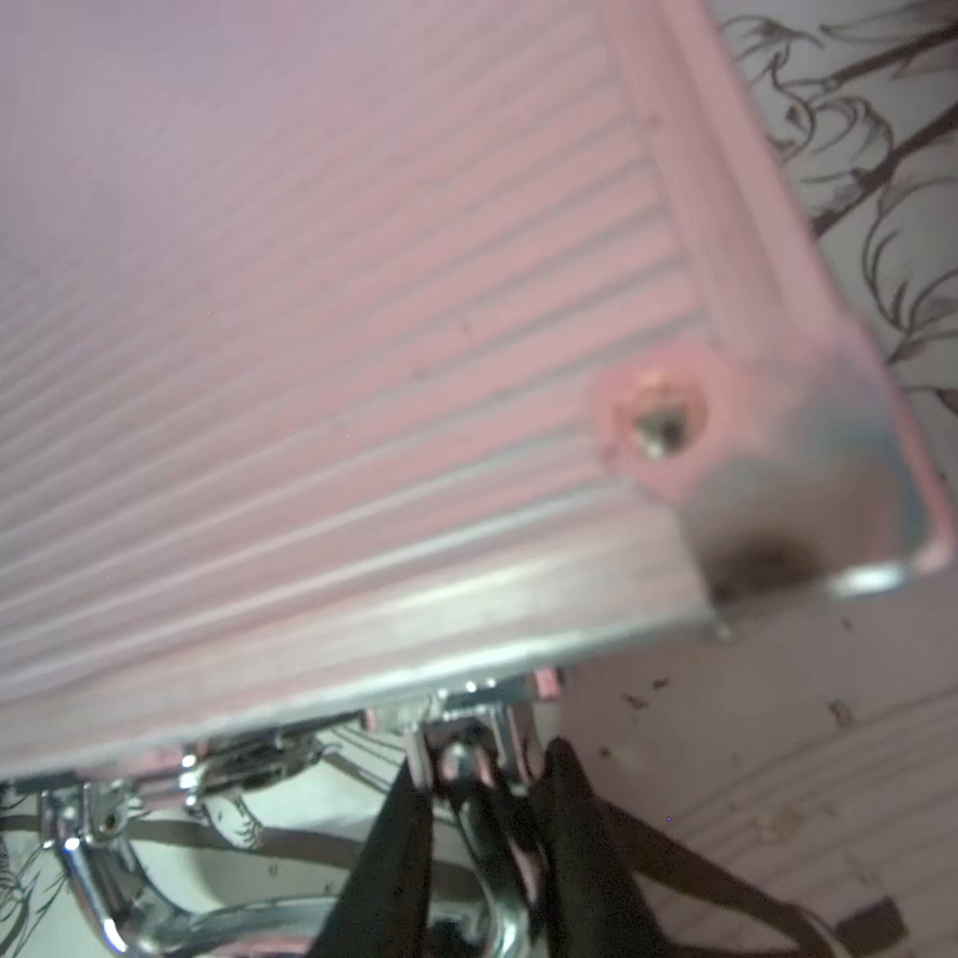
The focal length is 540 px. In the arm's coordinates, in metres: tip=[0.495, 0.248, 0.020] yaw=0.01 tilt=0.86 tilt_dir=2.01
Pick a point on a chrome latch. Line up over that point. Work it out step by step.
Chrome latch: at (464, 747)
Where the gripper would land: (490, 776)
Offset right in the image ~ 0.002 m
Offset up in the image ~ 0.006 m
Image right, in the arm's axes = (cos(yaw), sin(yaw)) = (cos(0.01), sin(0.01)) = (1.000, 0.010)
Image up, in the arm's axes = (-sin(yaw), cos(yaw)) = (-0.010, 1.000)
Move = offset right * image right + offset up * image up = 0.002 * (1.000, 0.010) + 0.006 * (-0.010, 1.000) = (0.002, 0.006) m
Goal = tip + move = (0.495, 0.248) + (0.002, 0.006) = (0.497, 0.254) m
Length of the move = sqrt(0.002**2 + 0.006**2) = 0.006 m
Lined up before moving (within 0.02 m)? 0.006 < 0.02, so yes
